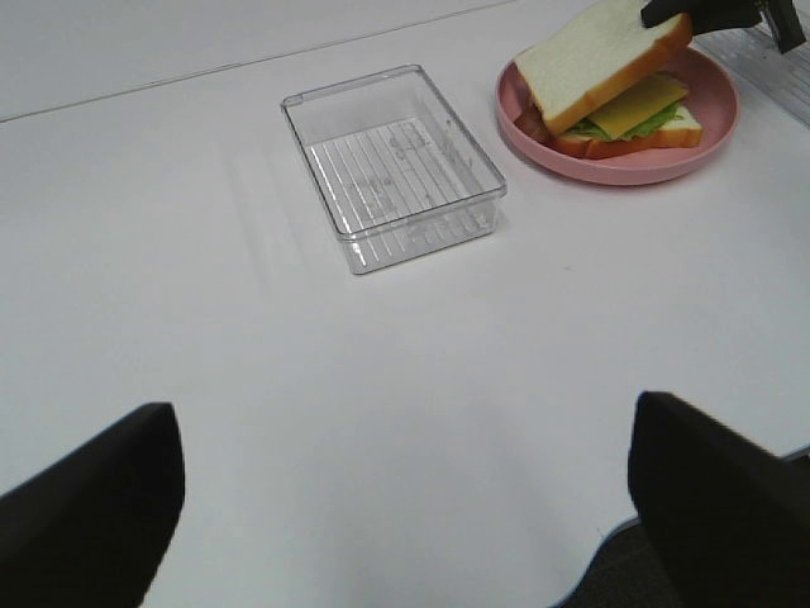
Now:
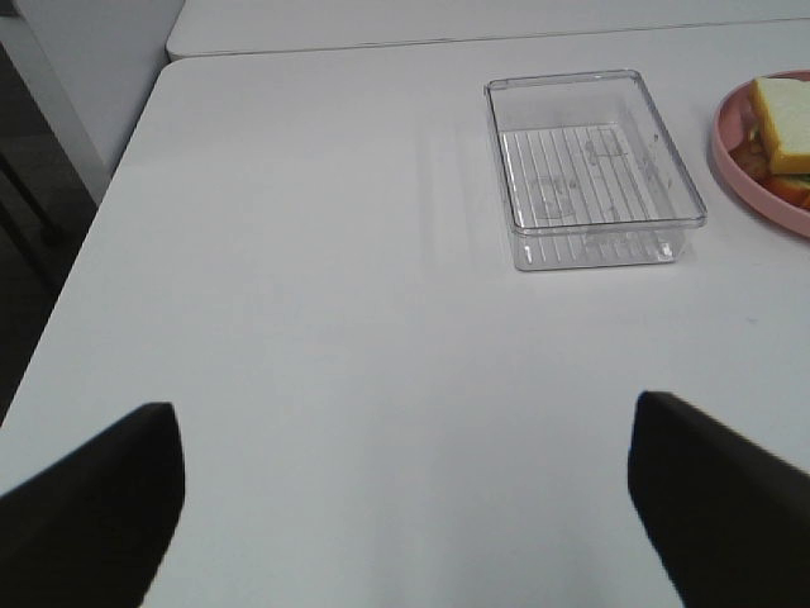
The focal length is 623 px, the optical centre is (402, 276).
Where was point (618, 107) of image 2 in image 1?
[410, 100]
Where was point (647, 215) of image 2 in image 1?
[459, 195]
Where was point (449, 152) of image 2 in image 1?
[262, 175]
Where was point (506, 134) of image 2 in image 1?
[314, 147]
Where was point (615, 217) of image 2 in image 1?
[432, 203]
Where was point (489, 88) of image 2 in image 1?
[284, 105]
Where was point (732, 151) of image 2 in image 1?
[516, 121]
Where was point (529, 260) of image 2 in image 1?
[363, 262]
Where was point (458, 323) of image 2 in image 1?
[310, 341]
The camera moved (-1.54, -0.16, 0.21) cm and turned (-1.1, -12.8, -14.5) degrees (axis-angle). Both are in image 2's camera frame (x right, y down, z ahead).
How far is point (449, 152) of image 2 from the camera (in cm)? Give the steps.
Match in image 1: (262, 175)
Lens distortion: small
Corrected for the turn = (262, 175) rotated by (1.1, 12.8, 14.5) degrees = (432, 151)
Shift in x = 432 − 449 = -17 px
Pixels from centre = 432 − 402 = 30 px
Depth = (focal length × move right − pixels from centre × move ahead) / shift = (623 × (-1.54) − 30 × 0.21) / (-17) = (-959.42 − 6.3) / (-17) = -965.72 / (-17) = 56.8 cm
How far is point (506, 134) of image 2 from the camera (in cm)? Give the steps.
Match in image 1: (314, 147)
Lens distortion: small
Corrected for the turn = (314, 147) rotated by (1.1, 12.8, 14.5) degrees = (489, 134)
Shift in x = 489 − 506 = -17 px
Pixels from centre = 489 − 402 = 87 px
Depth = (focal length × move right − pixels from centre × move ahead) / shift = (623 × (-1.54) − 87 × 0.21) / (-17) = (-959.42 − 18.27) / (-17) = -977.69 / (-17) = 57.5 cm
